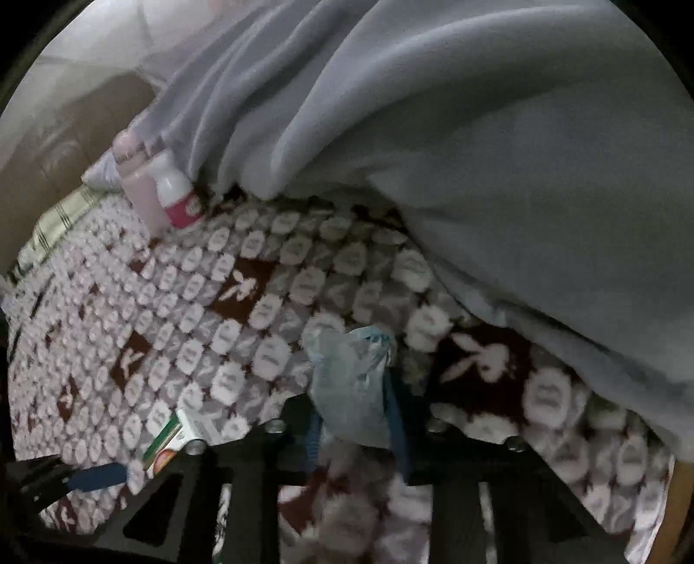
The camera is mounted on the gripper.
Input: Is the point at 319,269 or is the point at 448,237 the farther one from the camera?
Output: the point at 319,269
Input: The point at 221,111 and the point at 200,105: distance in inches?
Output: 2.9 inches
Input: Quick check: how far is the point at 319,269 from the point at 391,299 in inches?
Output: 2.5 inches
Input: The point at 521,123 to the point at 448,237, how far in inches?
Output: 3.0 inches
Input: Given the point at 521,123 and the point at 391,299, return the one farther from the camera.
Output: the point at 391,299
